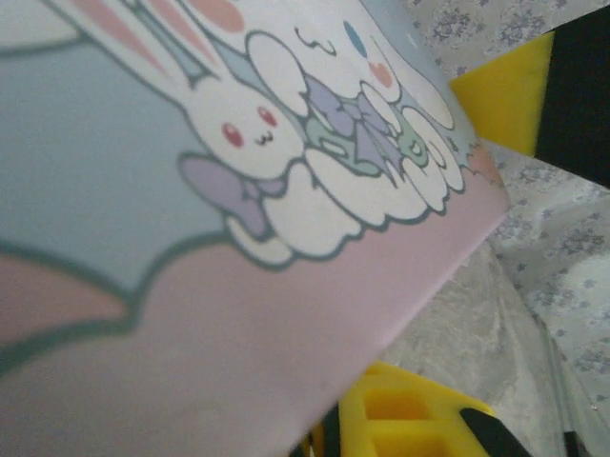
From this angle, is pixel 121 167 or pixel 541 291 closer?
pixel 121 167

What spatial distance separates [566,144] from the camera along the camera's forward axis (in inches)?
3.94

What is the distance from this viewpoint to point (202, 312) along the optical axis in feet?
0.137

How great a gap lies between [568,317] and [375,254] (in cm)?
60.0

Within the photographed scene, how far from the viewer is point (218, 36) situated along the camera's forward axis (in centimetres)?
5.8

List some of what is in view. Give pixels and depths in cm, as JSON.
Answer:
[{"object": "tin", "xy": [192, 190], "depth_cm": 4.6}]

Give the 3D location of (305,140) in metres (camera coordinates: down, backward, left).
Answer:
(-0.015, -0.062, 0.000)

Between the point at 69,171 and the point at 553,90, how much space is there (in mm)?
110

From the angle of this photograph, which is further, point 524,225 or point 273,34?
point 524,225

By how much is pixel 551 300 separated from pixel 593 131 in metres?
0.532

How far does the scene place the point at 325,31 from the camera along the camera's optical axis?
0.079 metres

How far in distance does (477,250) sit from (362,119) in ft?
1.358

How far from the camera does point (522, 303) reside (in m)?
0.501

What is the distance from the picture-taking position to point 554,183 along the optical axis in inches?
19.33

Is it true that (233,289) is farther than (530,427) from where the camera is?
No

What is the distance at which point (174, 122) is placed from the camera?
4.8 centimetres

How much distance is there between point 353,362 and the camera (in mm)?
52

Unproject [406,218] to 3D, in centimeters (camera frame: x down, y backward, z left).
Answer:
(-0.2, -7.2, -2.0)
